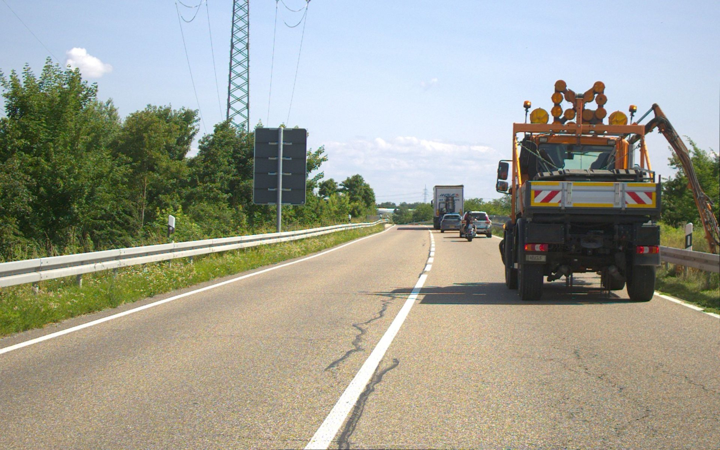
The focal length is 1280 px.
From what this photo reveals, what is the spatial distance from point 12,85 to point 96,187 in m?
5.71

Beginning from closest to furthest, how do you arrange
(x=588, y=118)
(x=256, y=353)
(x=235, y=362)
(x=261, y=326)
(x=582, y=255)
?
1. (x=235, y=362)
2. (x=256, y=353)
3. (x=261, y=326)
4. (x=582, y=255)
5. (x=588, y=118)

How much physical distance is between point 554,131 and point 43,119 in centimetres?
2145

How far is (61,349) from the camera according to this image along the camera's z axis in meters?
13.5

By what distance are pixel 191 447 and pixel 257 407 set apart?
1.59 meters

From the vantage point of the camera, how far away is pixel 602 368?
40.7 ft

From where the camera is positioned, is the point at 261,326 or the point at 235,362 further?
the point at 261,326

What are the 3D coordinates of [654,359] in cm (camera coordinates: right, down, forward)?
(303, 141, 1312)

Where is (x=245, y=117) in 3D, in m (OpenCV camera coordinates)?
(-5.61, -5.15, 64.46)

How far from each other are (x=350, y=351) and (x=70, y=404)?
14.1 feet

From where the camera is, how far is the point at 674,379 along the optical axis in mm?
11488

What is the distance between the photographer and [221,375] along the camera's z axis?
11748 millimetres

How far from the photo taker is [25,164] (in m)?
34.8

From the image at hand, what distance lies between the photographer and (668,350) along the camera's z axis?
13906mm

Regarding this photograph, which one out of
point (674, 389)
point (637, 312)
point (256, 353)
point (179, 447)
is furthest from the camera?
point (637, 312)

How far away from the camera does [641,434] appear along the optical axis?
28.8 ft

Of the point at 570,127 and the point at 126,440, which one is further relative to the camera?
the point at 570,127

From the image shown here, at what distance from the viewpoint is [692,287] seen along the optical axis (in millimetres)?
23434

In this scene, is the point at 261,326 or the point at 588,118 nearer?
the point at 261,326

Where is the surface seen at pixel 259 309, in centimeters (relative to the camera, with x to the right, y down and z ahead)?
(-144, 130, 1894)

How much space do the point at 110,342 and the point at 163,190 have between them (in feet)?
154

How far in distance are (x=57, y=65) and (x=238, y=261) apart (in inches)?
646

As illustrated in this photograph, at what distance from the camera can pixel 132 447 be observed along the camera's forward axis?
26.8 feet
